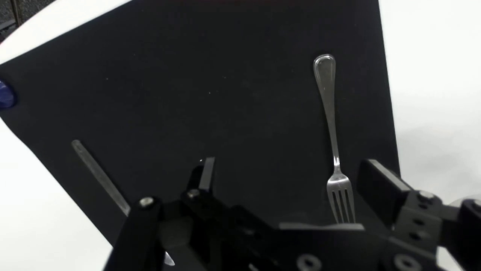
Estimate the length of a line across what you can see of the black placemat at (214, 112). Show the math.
True size: about 38.2 cm
Edges: (12, 130), (389, 98)
Size in the image = sqrt((389 - 12)^2 + (130 - 98)^2) = 378 px
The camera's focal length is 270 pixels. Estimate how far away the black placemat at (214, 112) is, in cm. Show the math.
Depth = focal length * true size / size in the image = 270 * 38.2 / 378 = 27.3 cm
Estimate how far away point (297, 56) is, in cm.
23.3
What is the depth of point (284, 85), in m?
0.246
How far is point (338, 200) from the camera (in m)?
0.302
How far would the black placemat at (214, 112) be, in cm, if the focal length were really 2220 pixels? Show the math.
Depth = focal length * true size / size in the image = 2220 * 38.2 / 378 = 224.3 cm
